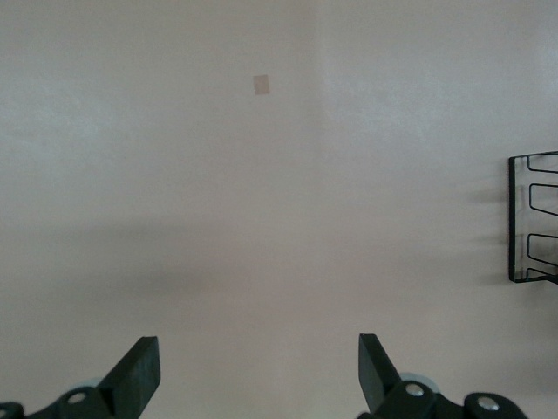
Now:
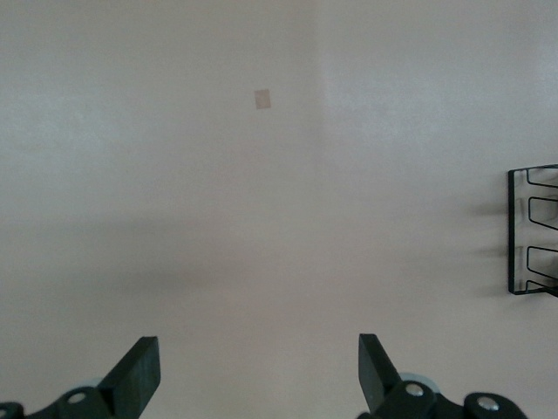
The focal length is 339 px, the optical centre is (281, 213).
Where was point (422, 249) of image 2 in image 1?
[422, 236]
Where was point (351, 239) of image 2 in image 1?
[351, 226]
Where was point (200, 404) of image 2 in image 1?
[198, 394]
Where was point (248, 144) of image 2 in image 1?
[247, 130]
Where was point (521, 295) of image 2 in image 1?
[522, 283]
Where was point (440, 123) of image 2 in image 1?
[440, 109]
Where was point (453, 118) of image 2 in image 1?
[453, 104]
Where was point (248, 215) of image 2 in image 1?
[246, 202]
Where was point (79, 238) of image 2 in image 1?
[76, 226]
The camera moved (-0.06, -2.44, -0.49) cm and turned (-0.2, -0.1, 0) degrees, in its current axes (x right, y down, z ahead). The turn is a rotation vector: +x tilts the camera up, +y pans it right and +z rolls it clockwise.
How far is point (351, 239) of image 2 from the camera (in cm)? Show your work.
In image 1: (351, 226)
Lens distortion: small
With the camera's turn undone = (351, 226) rotated by (0.2, 0.1, 0) degrees = (352, 225)
Disparity in y = 225 - 239 = -14 px
Pixels from centre = 225 - 213 = 12 px
Depth = (focal length · move down - pixels from centre · move ahead) / disparity = (339 · (-2.44) - 12 · (-0.49)) / (-14) = (-827.16 - (-5.88)) / (-14) = -821.28 / (-14) = 58.7 cm
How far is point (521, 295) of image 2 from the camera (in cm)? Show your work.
In image 1: (522, 283)
Lens distortion: small
With the camera's turn undone = (522, 283) rotated by (0.2, 0.1, 0) degrees = (523, 282)
Disparity in y = 282 - 295 = -13 px
Pixels from centre = 282 - 213 = 69 px
Depth = (focal length · move down - pixels from centre · move ahead) / disparity = (339 · (-2.44) - 69 · (-0.49)) / (-13) = (-827.16 - (-33.81)) / (-13) = -793.35 / (-13) = 61.0 cm
